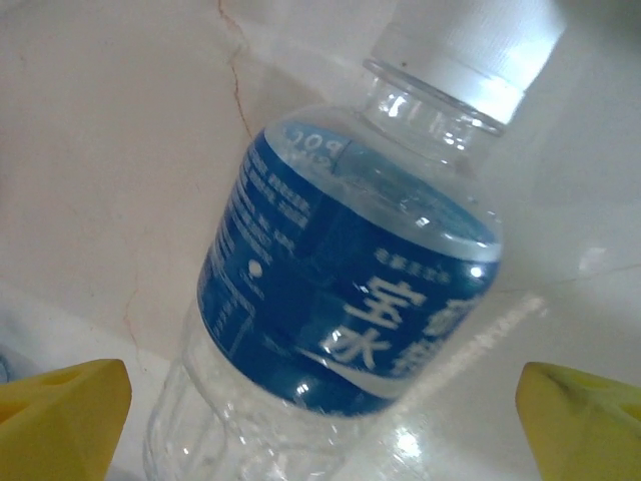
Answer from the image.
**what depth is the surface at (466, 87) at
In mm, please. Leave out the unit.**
105

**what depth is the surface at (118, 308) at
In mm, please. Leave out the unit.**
181

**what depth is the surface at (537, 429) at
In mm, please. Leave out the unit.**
87

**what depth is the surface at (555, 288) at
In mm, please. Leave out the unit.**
116

